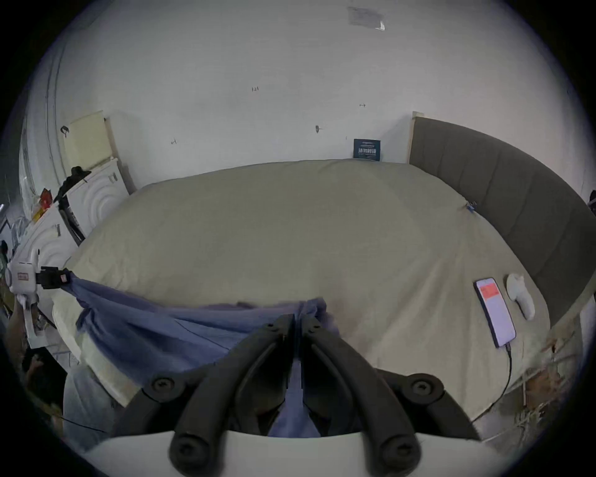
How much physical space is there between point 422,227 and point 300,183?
456 millimetres

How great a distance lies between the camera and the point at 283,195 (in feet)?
1.917

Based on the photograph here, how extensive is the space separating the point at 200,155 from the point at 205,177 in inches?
9.19

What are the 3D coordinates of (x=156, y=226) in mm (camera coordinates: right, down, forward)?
(-517, -44, 510)

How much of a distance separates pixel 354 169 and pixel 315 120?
15.62 inches

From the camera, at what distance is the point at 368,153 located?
968 millimetres

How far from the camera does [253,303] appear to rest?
28.2 centimetres

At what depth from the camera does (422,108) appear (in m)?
0.728

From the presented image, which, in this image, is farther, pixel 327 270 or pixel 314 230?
pixel 314 230

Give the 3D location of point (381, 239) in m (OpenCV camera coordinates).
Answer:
(0.193, 0.001, 0.379)

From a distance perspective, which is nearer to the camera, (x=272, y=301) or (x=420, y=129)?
(x=272, y=301)

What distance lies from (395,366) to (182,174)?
1.469 meters

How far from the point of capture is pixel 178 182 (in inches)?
36.96

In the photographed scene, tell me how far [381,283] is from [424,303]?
9.1 centimetres

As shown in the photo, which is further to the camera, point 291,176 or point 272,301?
point 291,176

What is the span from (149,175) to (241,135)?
0.887m

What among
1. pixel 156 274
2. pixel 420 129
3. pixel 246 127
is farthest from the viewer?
pixel 246 127

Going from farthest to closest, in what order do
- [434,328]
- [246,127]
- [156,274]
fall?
[246,127], [156,274], [434,328]

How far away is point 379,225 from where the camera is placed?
16.39 inches

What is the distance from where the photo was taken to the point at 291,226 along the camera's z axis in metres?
0.442

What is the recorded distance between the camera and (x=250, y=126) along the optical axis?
88.5 centimetres

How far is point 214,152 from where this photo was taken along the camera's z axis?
38.54 inches

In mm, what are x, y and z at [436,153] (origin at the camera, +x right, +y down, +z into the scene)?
(658, -407, 603)
